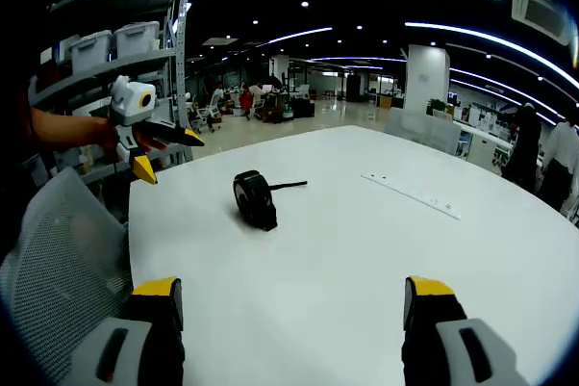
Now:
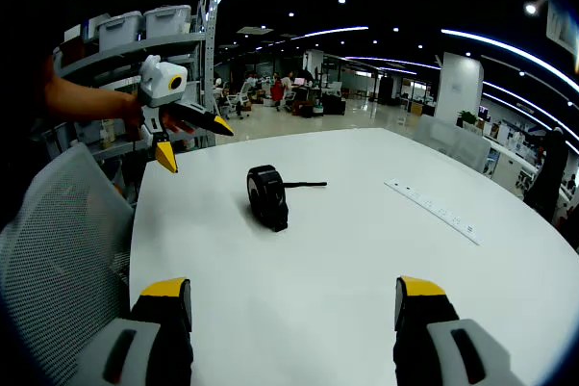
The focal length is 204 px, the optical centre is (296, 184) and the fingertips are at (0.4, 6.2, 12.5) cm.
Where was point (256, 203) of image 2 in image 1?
[245, 207]
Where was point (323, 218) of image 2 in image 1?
[309, 214]
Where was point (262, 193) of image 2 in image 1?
[250, 197]
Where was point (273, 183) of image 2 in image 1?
[260, 186]
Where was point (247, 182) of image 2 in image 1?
[234, 188]
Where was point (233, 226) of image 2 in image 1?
[223, 232]
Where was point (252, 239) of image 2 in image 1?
[243, 242]
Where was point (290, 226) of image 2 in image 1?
[280, 226]
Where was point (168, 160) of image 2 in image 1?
[148, 172]
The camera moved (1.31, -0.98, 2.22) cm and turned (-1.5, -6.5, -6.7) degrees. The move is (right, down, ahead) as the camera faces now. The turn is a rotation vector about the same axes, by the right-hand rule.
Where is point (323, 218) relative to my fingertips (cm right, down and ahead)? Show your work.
In image 1: (309, 214)
Lens distortion: small
With the camera's turn undone = (309, 214) rotated by (1.5, 6.5, 6.7) degrees = (329, 212)
Parallax in x = 329 - 323 = 6 px, too small to triangulate
Estimated depth ≈ 36.5 cm
Right of the camera = (x - centre x) × depth / focal length = (323 - 296) × 36.5 / 204 = 4.8 cm
Down from the camera = (y - centre y) × depth / focal length = (218 - 184) × 36.5 / 204 = 6.1 cm
Offset = (right, down, depth) - fingertips = (4.8, 6.1, 36.5) - (0.4, 6.2, 12.5) = (4.4, -0.1, 24.0) cm
If I closed now, would that point be between the fingertips? no
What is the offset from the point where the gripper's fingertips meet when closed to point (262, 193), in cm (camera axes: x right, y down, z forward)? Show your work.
In image 1: (250, 197)
Lens distortion: too large to triangulate
Estimated depth ≈ 31.5 cm
Right of the camera ≈ -5.4 cm
Down from the camera ≈ 1.5 cm
Offset = (right, down, depth) - fingertips = (-5.4, 1.5, 31.5) - (0.4, 6.2, 12.5) = (-5.8, -4.7, 19.0) cm
If I closed now, would that point be between the fingertips? no
